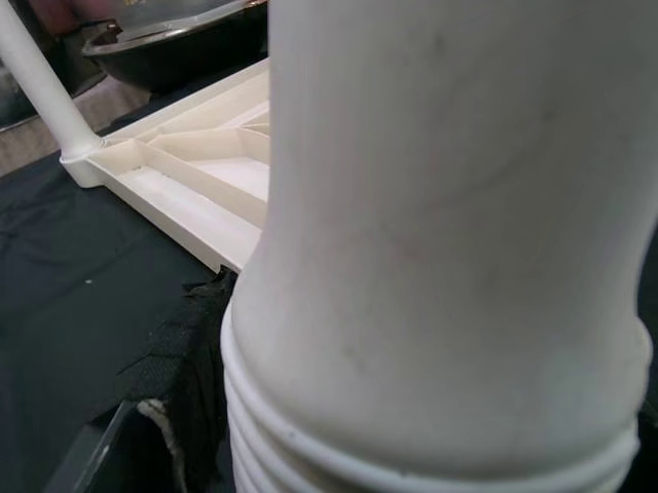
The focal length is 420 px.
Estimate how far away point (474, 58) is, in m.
0.049
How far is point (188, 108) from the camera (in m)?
0.497
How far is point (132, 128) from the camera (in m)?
0.476
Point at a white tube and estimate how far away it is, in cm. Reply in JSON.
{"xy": [22, 55], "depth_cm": 38.9}
